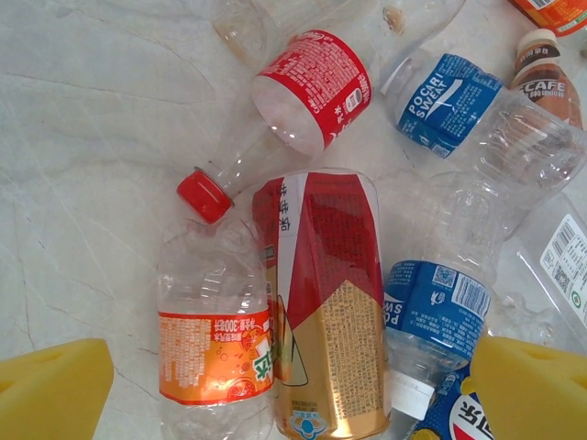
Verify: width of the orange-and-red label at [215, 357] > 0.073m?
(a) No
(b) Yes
a
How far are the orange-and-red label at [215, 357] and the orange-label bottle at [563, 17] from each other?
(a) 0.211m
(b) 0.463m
b
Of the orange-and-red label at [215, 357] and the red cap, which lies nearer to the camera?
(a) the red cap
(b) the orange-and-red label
b
